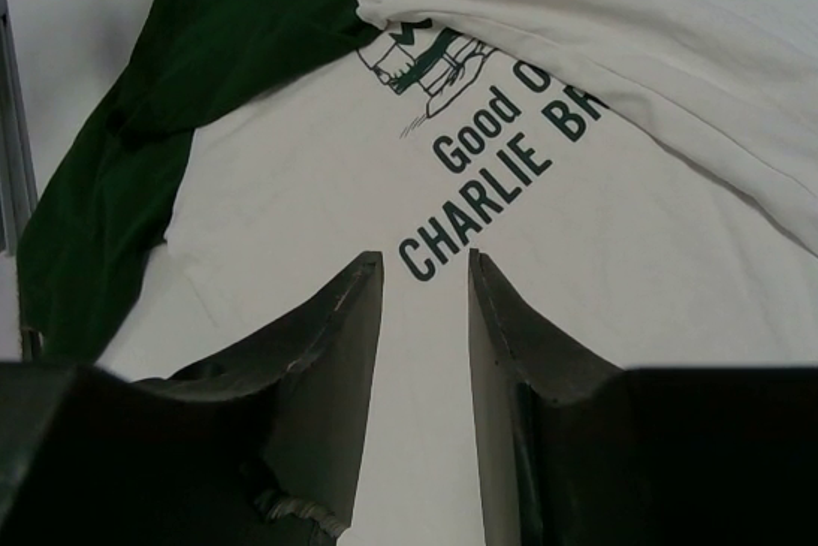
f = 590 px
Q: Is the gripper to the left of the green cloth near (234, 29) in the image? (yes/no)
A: no
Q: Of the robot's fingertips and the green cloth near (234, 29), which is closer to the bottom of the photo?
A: the robot's fingertips
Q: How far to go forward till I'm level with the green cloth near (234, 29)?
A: around 34.3 centimeters
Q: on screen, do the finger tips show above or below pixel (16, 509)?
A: above
